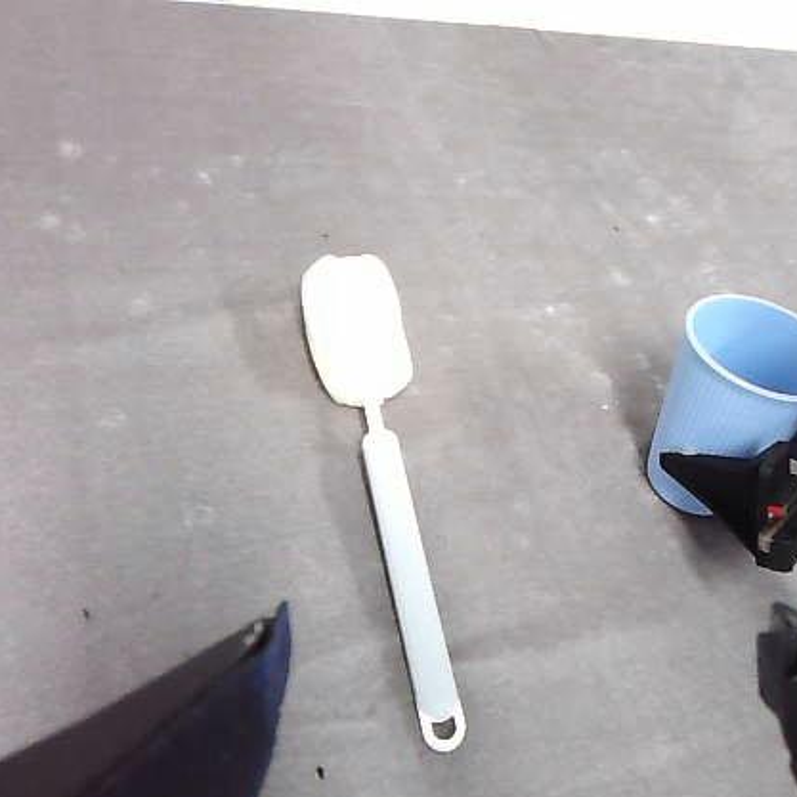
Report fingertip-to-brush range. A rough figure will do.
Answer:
295 mm
